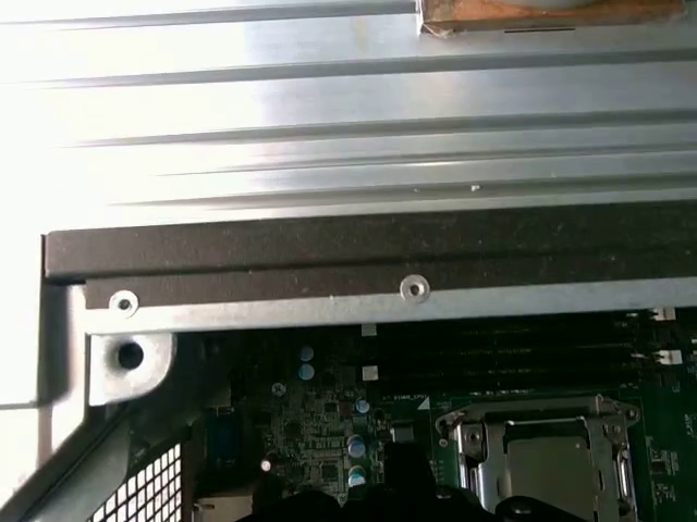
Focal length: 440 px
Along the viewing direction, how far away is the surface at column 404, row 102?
26.2 centimetres.
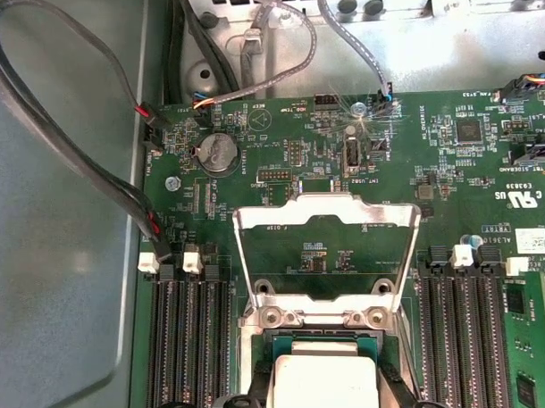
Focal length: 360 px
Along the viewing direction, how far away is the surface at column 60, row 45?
12.9 centimetres.
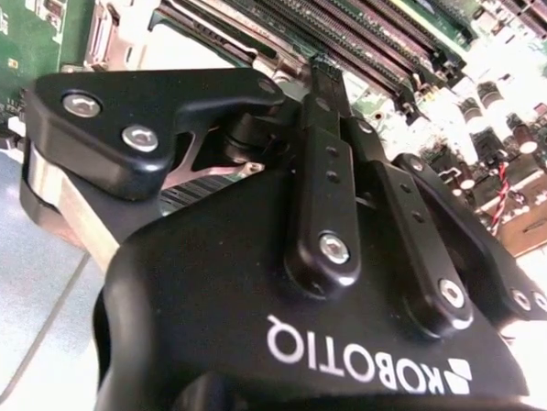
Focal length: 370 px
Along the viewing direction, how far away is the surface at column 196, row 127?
9.1 centimetres.
